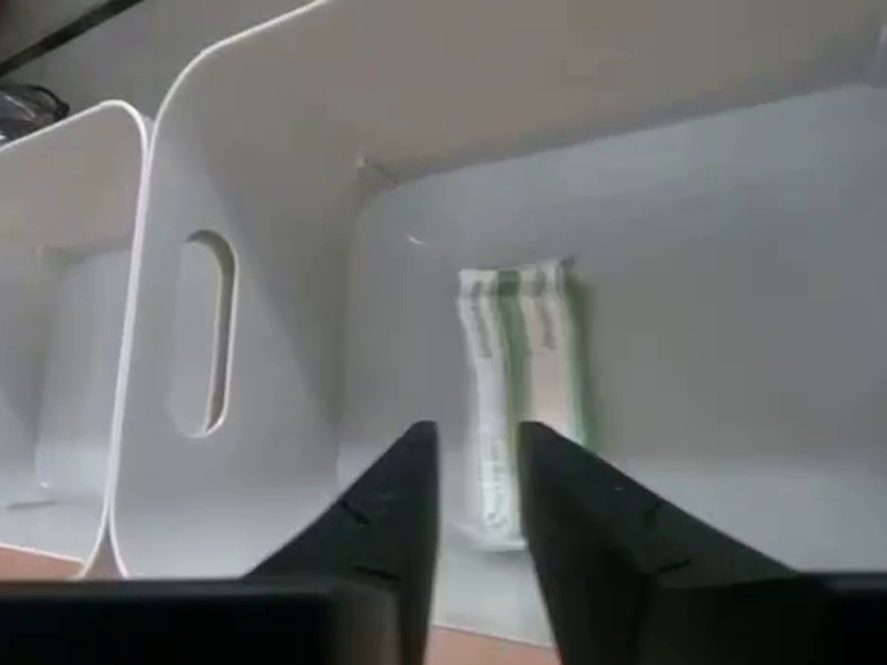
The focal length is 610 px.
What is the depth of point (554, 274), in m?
0.180
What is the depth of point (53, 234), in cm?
25.9
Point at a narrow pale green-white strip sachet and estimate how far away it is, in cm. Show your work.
Pixel: (520, 385)
Edges: (469, 406), (584, 404)
Size in the image = sqrt((584 - 469)**2 + (406 - 404)**2) = 115 px
Real size ~ 3.6 cm
Distance from the camera = focal length * real size / size in the image = 610 * 3.6 / 115 = 19.1 cm
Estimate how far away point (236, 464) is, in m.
0.172
